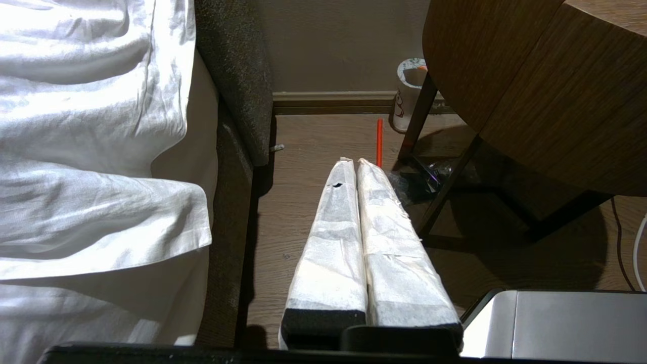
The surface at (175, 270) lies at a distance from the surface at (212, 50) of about 29.7 cm.
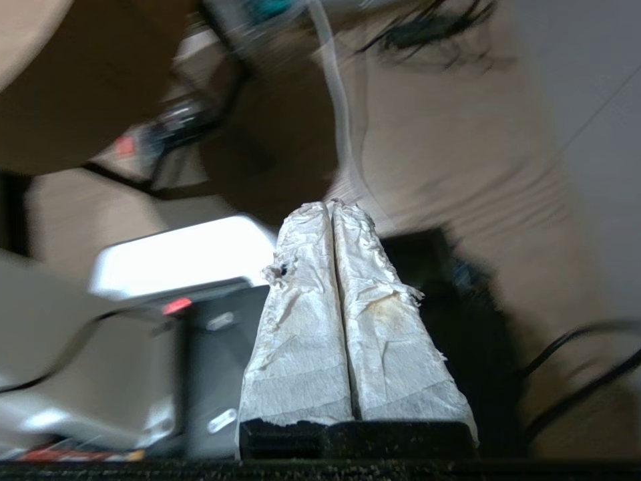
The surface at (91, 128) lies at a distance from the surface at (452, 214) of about 63.5 cm.
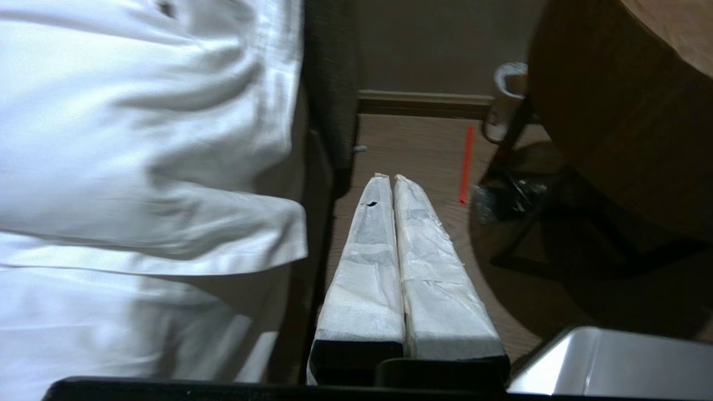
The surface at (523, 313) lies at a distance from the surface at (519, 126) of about 39.2 cm.
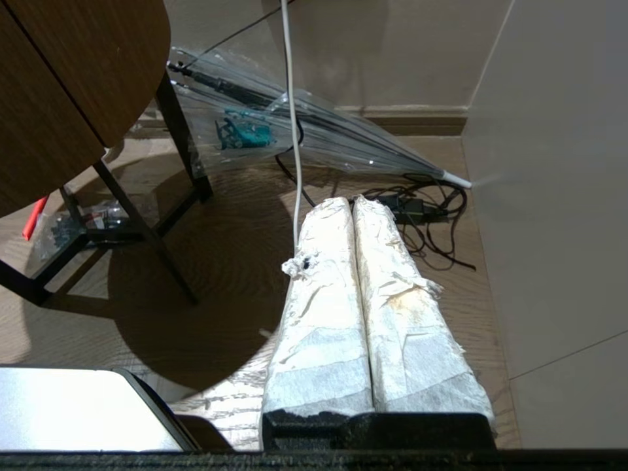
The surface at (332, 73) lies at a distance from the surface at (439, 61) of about 19.5 cm.
